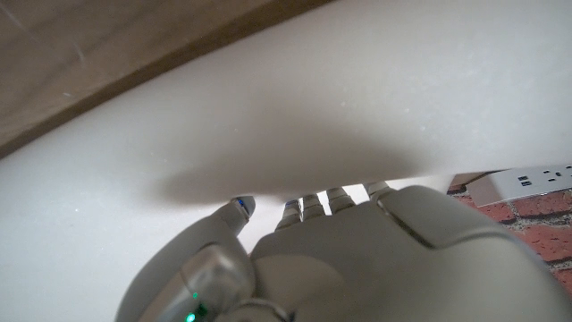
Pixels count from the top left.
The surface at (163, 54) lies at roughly 3 in from the camera.
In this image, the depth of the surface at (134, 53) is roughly 3 in.
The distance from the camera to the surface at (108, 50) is 3 in.
